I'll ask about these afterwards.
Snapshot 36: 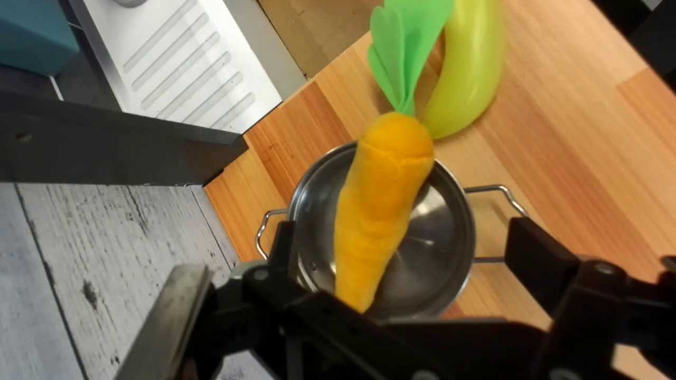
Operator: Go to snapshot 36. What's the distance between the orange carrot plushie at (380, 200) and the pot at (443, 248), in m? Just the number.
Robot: 0.058
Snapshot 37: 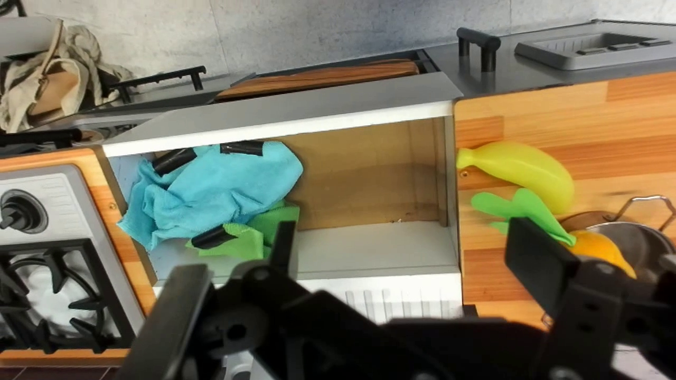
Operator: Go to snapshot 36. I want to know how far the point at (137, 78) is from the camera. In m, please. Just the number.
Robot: 0.309
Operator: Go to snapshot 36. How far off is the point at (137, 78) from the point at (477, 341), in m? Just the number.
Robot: 0.318
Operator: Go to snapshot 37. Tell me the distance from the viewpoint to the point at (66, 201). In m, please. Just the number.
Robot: 0.378
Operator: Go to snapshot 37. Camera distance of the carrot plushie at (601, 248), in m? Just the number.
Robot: 0.277
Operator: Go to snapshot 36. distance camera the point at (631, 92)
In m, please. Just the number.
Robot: 0.193
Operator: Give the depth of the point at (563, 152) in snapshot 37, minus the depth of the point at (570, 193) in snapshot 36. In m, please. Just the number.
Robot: 0.107
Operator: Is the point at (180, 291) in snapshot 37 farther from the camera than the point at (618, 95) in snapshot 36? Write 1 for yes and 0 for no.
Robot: 0
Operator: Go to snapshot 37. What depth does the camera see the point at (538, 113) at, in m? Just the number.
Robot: 0.299
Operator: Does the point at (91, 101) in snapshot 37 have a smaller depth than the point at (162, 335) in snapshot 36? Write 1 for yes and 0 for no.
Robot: 0
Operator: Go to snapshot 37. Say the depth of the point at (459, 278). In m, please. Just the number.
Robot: 0.370
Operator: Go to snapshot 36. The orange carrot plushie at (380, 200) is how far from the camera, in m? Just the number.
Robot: 0.176
